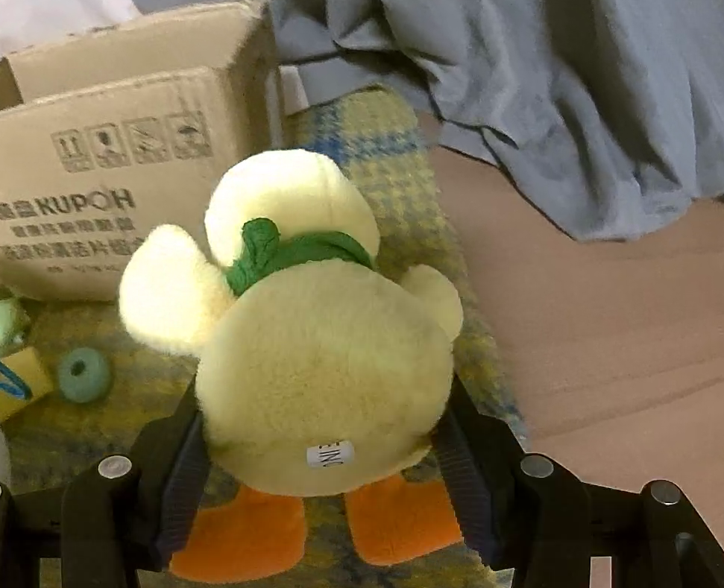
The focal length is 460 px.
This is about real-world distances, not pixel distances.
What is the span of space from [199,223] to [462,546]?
0.202m

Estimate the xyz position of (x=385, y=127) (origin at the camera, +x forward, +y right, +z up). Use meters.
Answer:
(0.413, 0.023, 0.155)

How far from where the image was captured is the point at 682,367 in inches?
9.47

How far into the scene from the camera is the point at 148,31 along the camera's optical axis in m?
0.265

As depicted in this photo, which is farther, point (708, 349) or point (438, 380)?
point (708, 349)

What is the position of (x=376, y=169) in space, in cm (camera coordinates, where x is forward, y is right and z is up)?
(36.7, 1.2, 10.1)

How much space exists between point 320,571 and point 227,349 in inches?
5.34

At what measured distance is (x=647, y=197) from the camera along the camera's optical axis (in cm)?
28.3

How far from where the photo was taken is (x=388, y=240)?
312 millimetres

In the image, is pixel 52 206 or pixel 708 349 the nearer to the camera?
pixel 52 206

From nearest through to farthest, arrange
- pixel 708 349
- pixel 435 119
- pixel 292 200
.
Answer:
1. pixel 292 200
2. pixel 708 349
3. pixel 435 119

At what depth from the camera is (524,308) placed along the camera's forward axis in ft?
0.914

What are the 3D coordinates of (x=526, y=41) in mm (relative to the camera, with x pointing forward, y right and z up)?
(349, 153, 222)

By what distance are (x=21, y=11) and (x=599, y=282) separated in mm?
531

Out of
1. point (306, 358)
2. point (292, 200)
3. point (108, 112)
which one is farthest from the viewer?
point (108, 112)

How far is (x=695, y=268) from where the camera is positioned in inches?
11.57

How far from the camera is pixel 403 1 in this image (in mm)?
293

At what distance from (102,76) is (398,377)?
33.7 cm

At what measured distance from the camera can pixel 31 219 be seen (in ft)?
0.701

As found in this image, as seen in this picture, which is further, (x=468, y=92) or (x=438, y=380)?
(x=468, y=92)

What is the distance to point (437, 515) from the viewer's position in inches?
4.32

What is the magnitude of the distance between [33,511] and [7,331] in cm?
24.9

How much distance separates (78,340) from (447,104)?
1.194 ft
